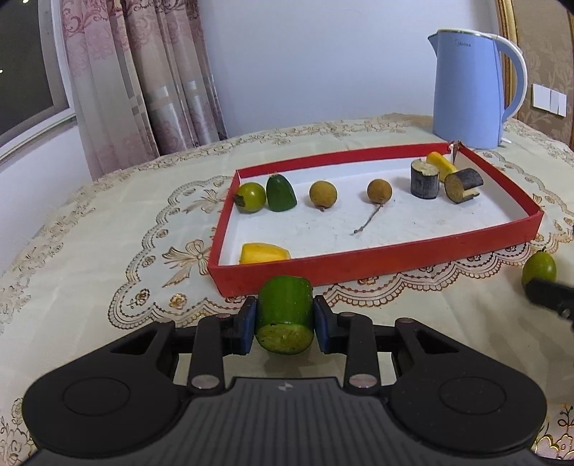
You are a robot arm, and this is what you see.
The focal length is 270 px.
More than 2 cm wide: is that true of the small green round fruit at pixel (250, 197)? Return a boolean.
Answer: True
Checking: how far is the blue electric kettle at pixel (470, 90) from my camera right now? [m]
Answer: 0.346 m.
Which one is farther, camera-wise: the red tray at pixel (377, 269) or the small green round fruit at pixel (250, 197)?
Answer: The small green round fruit.
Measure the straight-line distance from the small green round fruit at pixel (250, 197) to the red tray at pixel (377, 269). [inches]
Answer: 6.3 in.
